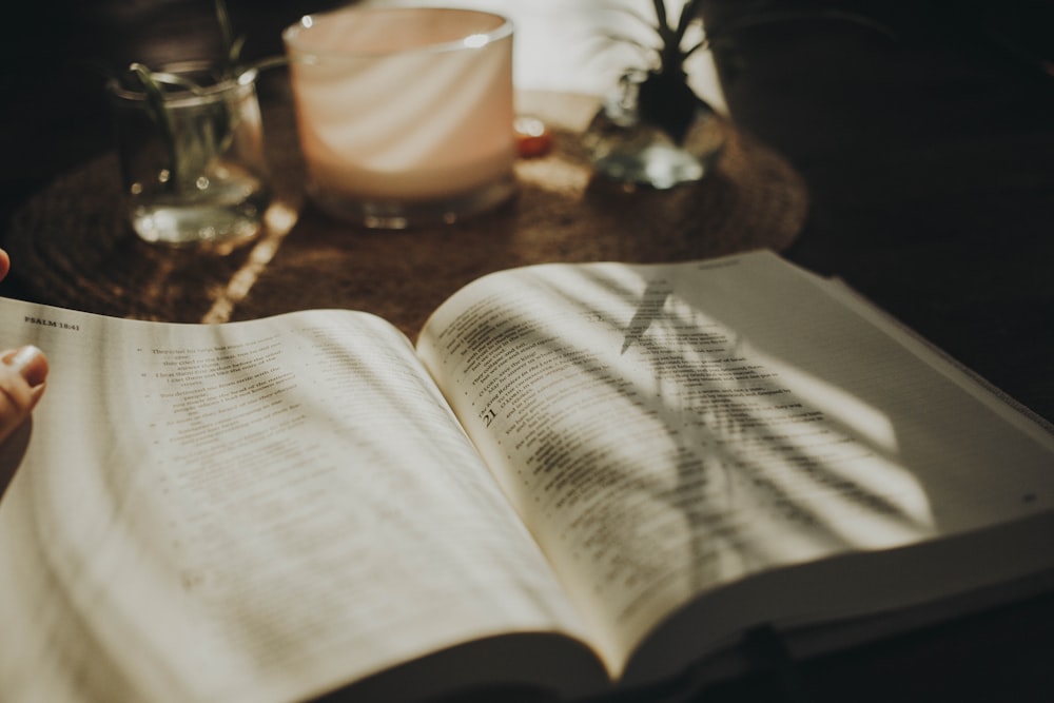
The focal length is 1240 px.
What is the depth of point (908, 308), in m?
0.52
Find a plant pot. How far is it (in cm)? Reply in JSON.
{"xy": [652, 133], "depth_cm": 62.2}
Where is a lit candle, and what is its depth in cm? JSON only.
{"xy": [404, 111], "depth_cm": 54.7}
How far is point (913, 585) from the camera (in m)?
0.38
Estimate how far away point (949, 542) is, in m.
0.38
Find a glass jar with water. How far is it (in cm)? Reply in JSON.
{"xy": [192, 153], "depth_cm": 54.7}
